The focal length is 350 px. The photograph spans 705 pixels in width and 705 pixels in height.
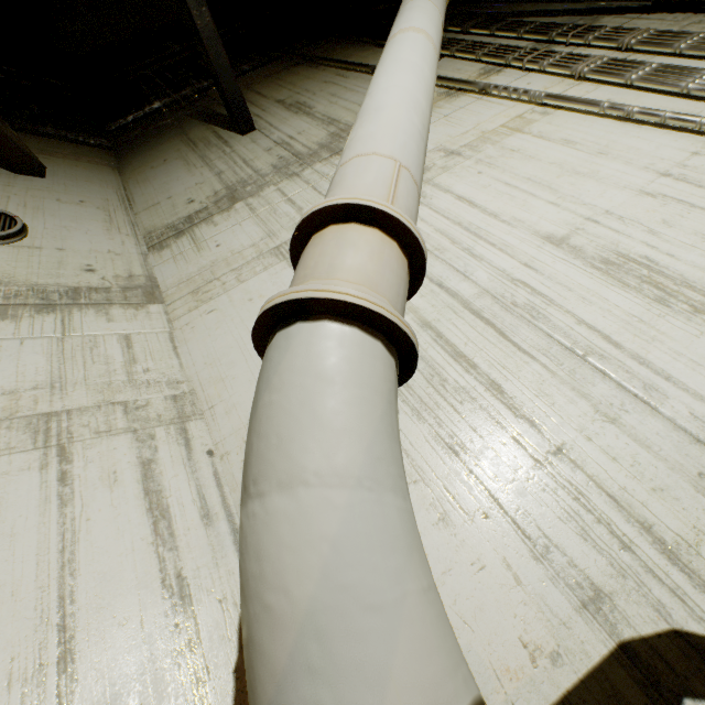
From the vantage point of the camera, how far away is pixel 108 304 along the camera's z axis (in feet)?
10.7

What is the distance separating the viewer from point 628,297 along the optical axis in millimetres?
2434

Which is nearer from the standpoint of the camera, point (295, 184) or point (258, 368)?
point (258, 368)

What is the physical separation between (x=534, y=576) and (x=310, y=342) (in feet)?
5.11

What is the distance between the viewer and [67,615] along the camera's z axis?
1548 millimetres

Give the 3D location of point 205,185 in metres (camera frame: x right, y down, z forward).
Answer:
(-2.09, -2.38, 5.02)

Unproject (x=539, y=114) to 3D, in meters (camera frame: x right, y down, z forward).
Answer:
(2.22, -2.84, 4.20)

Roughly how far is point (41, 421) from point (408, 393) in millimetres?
2321

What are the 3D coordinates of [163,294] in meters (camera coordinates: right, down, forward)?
(-1.95, -0.60, 3.64)

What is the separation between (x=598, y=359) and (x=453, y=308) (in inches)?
39.1

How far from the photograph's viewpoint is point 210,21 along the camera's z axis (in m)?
4.82

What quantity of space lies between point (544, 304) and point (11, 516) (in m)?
3.40

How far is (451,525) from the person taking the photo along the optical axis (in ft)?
6.05

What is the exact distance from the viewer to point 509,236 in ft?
10.0

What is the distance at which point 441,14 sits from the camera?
3.53m

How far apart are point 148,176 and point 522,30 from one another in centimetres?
642

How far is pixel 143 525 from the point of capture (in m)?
1.92

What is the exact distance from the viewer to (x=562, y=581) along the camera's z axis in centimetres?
162

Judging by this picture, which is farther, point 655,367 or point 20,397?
point 20,397

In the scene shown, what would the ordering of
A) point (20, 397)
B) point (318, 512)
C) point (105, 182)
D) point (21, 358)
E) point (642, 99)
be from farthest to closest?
point (105, 182) > point (642, 99) > point (21, 358) > point (20, 397) > point (318, 512)

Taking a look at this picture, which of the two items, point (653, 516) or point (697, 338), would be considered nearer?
point (653, 516)

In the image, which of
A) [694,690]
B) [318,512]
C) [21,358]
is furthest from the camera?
[21,358]

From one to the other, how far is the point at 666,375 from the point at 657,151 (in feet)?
8.47
